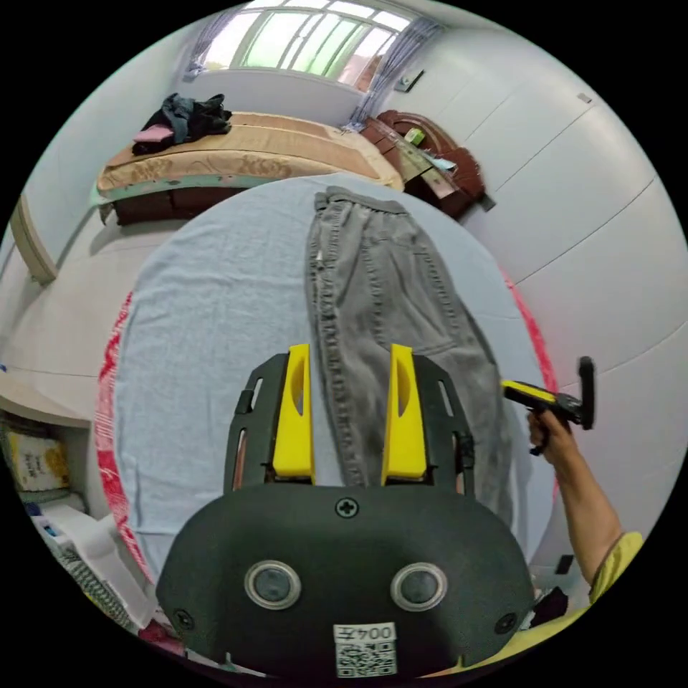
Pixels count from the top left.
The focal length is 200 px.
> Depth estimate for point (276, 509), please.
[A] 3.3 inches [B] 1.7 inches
[B]
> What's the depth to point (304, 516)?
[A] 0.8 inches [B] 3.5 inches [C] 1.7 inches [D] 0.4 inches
[C]
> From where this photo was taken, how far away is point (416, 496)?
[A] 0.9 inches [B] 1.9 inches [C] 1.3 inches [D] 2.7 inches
[B]
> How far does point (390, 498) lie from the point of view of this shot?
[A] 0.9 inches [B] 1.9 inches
[B]
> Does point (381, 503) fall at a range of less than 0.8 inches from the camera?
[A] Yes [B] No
[B]
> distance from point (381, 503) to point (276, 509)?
1.2 inches
